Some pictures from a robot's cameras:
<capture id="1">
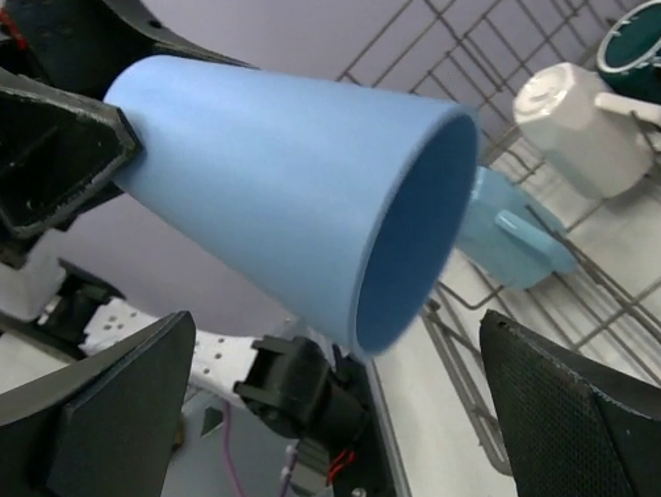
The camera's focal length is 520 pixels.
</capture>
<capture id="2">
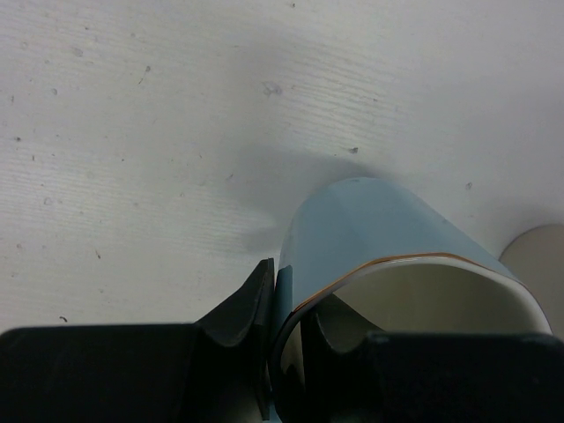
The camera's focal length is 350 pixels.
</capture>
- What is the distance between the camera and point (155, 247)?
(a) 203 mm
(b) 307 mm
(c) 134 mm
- (a)
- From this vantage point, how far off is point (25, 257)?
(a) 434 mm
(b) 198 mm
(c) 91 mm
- (b)
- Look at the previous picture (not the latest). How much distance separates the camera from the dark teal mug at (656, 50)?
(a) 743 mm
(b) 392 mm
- (b)
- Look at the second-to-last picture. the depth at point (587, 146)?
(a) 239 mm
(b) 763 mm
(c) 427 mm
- (c)
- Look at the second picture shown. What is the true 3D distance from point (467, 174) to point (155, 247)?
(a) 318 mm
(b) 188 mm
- (b)
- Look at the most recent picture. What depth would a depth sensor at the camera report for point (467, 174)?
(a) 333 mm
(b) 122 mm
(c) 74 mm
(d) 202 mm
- (d)
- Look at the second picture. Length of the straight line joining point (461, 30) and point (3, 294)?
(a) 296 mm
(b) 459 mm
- (a)
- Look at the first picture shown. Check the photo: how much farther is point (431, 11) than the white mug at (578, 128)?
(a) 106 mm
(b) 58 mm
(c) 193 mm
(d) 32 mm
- (c)
